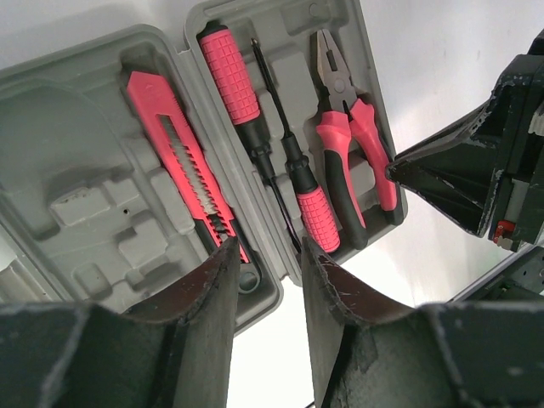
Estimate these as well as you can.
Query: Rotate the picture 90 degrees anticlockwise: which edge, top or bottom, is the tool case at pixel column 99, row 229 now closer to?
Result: bottom
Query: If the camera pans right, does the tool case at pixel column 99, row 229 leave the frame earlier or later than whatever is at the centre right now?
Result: earlier
